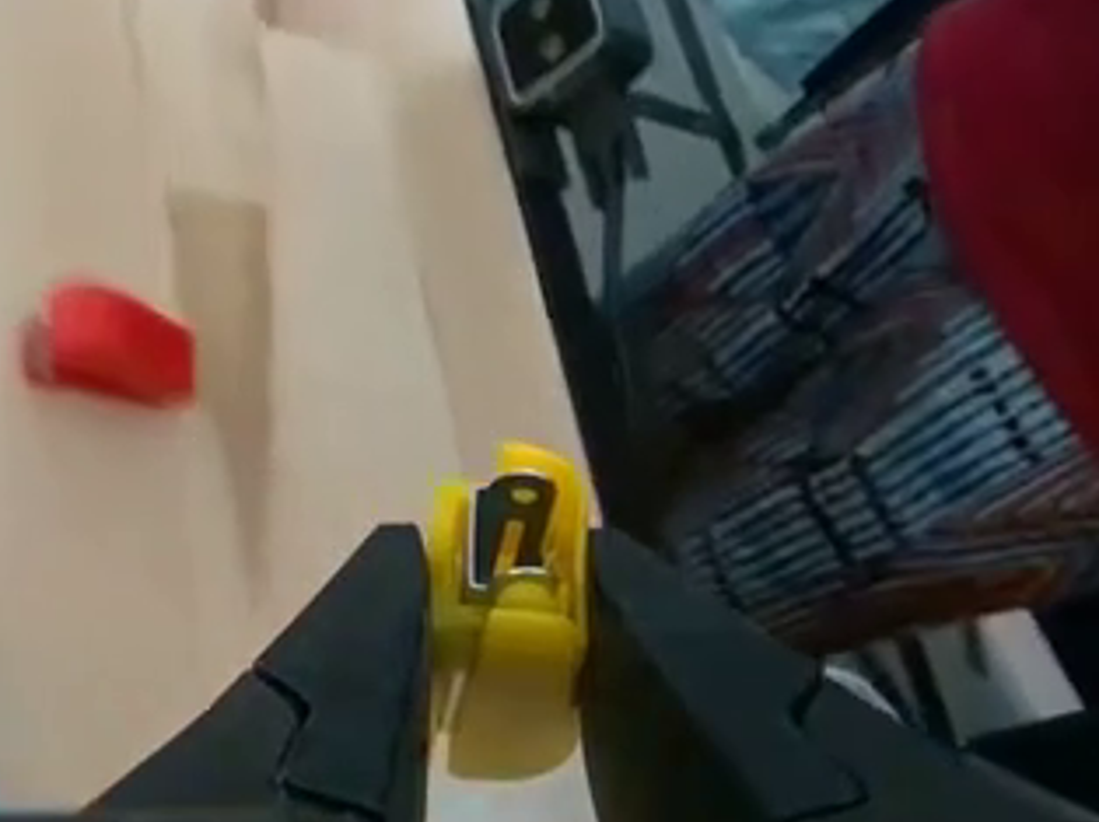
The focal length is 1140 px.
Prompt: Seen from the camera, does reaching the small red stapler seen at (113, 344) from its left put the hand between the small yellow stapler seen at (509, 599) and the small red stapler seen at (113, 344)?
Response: No

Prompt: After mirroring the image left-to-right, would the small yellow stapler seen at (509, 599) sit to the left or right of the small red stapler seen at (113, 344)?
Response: Left

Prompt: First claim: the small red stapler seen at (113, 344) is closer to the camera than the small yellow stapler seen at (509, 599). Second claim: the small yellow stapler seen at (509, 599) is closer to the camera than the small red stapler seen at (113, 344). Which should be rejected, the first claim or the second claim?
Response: The first claim

